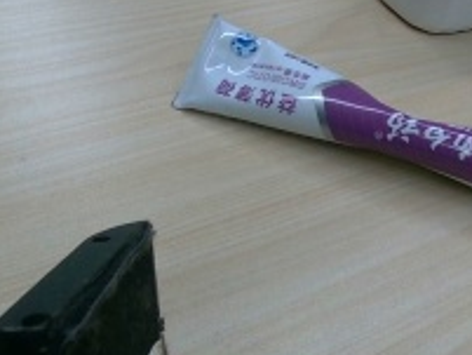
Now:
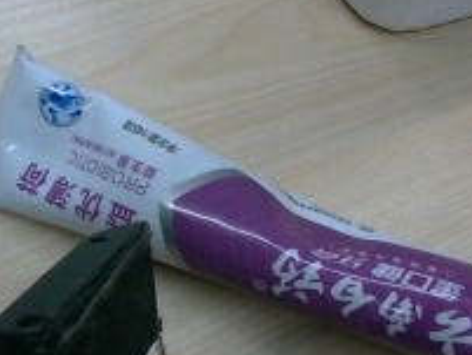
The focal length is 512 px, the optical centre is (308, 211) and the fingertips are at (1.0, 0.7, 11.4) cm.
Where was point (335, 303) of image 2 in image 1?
[426, 141]
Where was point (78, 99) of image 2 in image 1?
[255, 42]
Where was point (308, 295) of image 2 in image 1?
[410, 137]
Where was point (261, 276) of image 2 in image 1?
[380, 128]
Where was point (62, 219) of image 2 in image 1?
[244, 111]
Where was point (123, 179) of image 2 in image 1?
[288, 81]
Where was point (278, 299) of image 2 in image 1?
[389, 144]
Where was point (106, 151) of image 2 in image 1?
[275, 68]
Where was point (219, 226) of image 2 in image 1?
[351, 105]
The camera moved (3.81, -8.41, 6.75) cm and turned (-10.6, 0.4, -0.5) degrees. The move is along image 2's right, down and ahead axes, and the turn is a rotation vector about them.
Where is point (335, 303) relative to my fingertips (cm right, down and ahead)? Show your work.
In image 1: (426, 141)
Lens distortion: small
Without the rotation = (426, 141) rotated by (10.6, -0.4, 0.5) degrees = (428, 42)
Parallax in y = 42 - 303 = -261 px
Pixels from centre = 42 - 211 = -169 px
Depth = (focal length × move down - pixels from centre × move ahead) / parallax = (512 × (-8.41) - (-169) × 6.75) / (-261) = (-4305.92 - (-1140.75)) / (-261) = -3165.17 / (-261) = 12.1 cm
Right of the camera = (x - centre x) × depth / focal length = (335 - 308) × 12.1 / 512 = 0.6 cm
Down from the camera = (y - centre y) × depth / focal length = (303 - 211) × 12.1 / 512 = 2.2 cm
Offset = (right, down, depth) - fingertips = (0.6, 2.2, 12.1) - (1.0, 0.7, 11.4) = (-0.4, 1.5, 0.7) cm
Between the fingers? maybe
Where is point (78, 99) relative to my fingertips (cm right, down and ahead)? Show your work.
In image 1: (255, 42)
Lens distortion: small
Without the rotation = (255, 42) rotated by (10.6, -0.4, 0.5) degrees = (249, -72)
Parallax in x = 249 - 78 = 171 px
Pixels from centre = 249 - 308 = -59 px
Depth = (focal length × move right - pixels from centre × move ahead) / parallax = (512 × 3.81 - (-59) × 6.75) / 171 = (1950.72 - (-398.25)) / 171 = 2348.97 / 171 = 13.7 cm
Right of the camera = (x - centre x) × depth / focal length = (78 - 308) × 13.7 / 512 = -6.2 cm
Down from the camera = (y - centre y) × depth / focal length = (99 - 211) × 13.7 / 512 = -3.0 cm
Offset = (right, down, depth) - fingertips = (-6.2, -3.0, 13.7) - (1.0, 0.7, 11.4) = (-7.2, -3.7, 2.3) cm
Between the fingers? no
